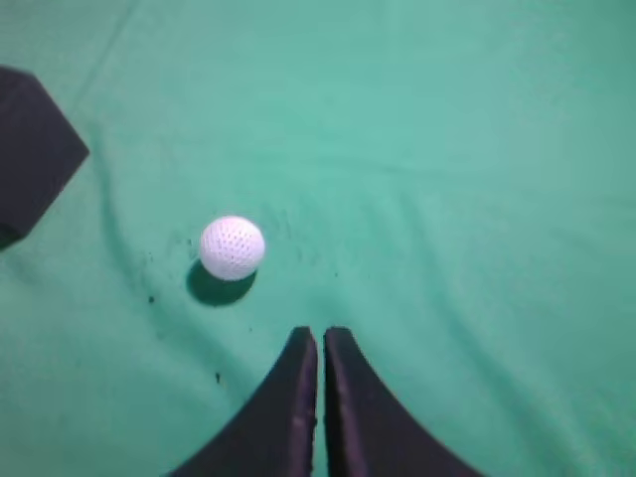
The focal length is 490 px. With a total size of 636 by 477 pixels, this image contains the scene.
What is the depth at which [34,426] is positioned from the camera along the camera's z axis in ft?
0.878

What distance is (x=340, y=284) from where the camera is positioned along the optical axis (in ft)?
1.000

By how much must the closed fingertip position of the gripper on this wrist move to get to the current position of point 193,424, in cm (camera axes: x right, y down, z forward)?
(-6.8, 8.5, 14.5)

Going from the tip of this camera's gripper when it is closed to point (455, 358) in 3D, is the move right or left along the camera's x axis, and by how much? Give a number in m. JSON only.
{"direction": "right", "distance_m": 0.079}

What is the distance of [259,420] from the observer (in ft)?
0.249

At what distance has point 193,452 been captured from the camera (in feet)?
0.852

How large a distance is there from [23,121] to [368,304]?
236 millimetres

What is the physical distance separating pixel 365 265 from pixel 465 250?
66 millimetres

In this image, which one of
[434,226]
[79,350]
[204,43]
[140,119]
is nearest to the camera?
[79,350]

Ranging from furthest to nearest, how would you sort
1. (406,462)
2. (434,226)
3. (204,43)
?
(204,43), (434,226), (406,462)

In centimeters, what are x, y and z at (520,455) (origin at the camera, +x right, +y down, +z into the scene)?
(10.4, 12.2, 25.6)

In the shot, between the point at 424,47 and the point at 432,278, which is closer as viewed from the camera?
the point at 432,278

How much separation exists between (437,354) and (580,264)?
0.110 metres

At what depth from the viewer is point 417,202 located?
1.097 feet

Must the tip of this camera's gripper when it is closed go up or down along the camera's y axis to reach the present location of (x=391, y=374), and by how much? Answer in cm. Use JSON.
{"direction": "down", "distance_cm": 6.2}

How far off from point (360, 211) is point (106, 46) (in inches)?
10.78

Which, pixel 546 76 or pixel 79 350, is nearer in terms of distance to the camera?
pixel 79 350

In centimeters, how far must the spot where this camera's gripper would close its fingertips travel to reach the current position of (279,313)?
17.9

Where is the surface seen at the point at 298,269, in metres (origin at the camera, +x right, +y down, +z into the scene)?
(-0.014, 0.031, 0.311)

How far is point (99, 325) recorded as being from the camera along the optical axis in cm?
29.5

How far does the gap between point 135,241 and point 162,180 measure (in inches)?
2.00

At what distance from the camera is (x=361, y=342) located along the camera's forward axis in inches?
11.27

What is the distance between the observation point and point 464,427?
0.263 metres

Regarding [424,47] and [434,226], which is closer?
[434,226]

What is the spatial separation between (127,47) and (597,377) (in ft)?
1.399

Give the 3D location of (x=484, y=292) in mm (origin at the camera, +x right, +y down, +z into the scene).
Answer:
(101, 44, 300)

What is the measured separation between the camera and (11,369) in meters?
0.283
